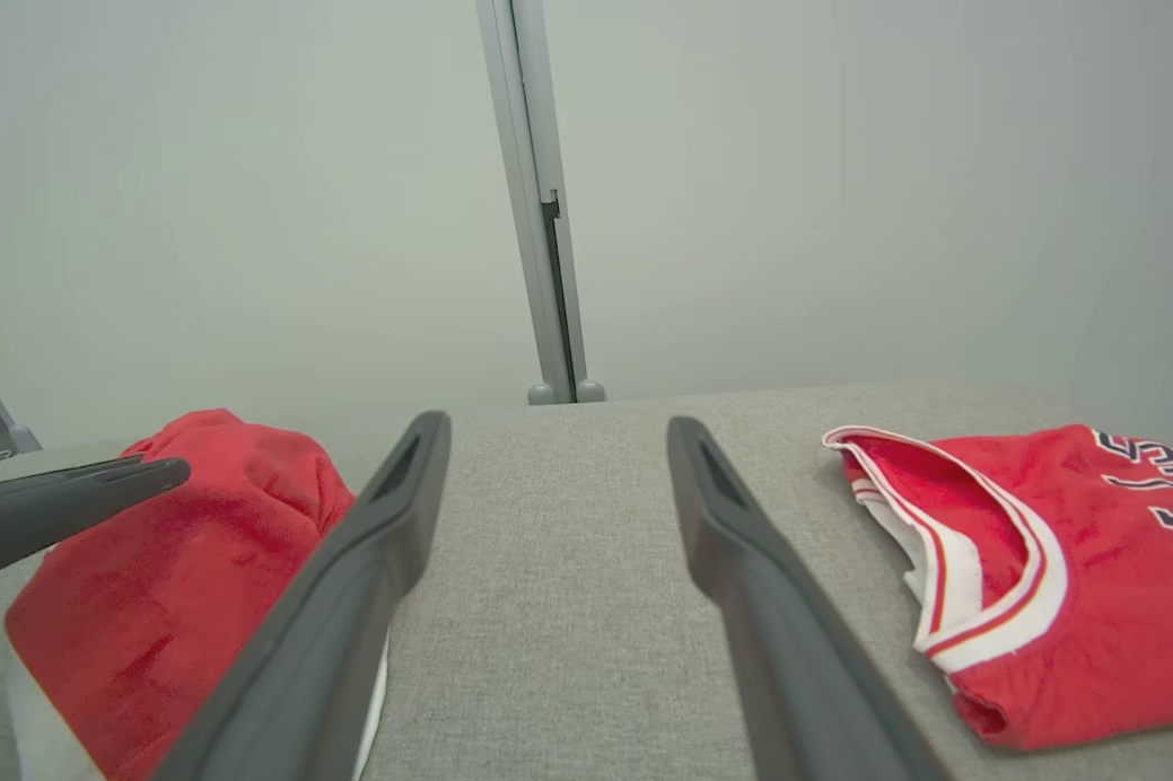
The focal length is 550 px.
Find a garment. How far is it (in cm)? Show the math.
Position in the image: (184, 542)
Edges: (21, 770), (272, 428)
Size in the image = sqrt((272 - 21)^2 + (770 - 428)^2) = 424 px
Physical size ≈ 18.5 cm
Distance from the camera = focal length * physical size / size in the image = 550 * 18.5 / 424 = 24.0 cm
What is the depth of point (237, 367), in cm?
83.3
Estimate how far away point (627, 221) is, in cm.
66.0
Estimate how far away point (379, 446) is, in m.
0.45
